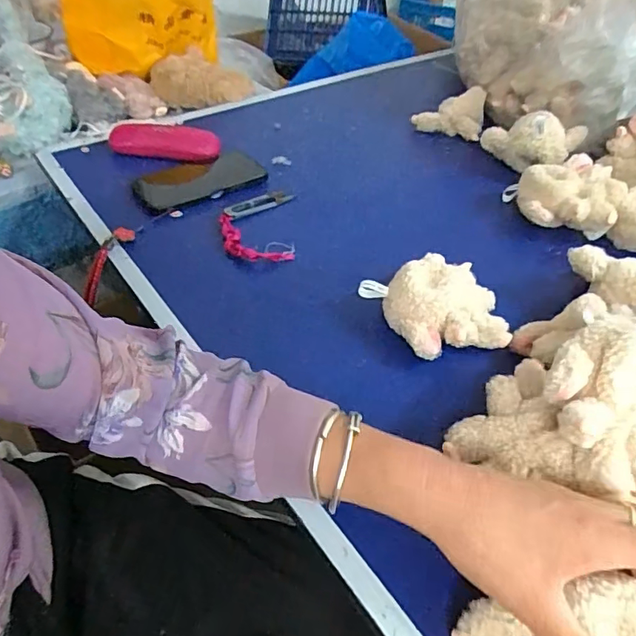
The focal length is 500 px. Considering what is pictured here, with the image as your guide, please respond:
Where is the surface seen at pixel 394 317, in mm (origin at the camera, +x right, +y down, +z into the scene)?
(69, 0, 463)

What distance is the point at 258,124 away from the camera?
0.77m

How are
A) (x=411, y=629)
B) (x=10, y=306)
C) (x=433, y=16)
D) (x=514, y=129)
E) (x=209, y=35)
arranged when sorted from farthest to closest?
(x=433, y=16) > (x=209, y=35) > (x=514, y=129) > (x=411, y=629) > (x=10, y=306)

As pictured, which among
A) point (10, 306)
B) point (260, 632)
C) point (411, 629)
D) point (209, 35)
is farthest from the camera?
point (209, 35)

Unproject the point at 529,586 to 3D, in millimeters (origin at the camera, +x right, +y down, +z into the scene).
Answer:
(111, 141, 259)

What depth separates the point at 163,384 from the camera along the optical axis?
33.9 cm

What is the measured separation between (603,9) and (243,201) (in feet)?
1.61

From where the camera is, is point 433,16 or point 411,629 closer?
point 411,629

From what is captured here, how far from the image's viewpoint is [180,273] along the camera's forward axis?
0.53 meters

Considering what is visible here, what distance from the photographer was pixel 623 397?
34.3 centimetres

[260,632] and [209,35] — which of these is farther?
[209,35]

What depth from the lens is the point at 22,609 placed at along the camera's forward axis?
1.131 ft

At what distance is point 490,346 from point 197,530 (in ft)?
1.03

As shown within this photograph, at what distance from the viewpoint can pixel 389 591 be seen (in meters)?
0.32

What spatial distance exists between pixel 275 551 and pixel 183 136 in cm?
53.3

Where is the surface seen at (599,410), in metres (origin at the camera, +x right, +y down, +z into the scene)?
(0.185, 0.062, 0.336)

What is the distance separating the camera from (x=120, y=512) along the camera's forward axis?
1.471ft

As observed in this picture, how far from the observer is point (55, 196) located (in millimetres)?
681

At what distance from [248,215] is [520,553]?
46.8cm

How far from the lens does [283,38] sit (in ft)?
5.23

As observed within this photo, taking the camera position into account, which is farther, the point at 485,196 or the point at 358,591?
the point at 485,196

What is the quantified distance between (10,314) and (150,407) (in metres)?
0.11

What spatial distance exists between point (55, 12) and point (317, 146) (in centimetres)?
72.4
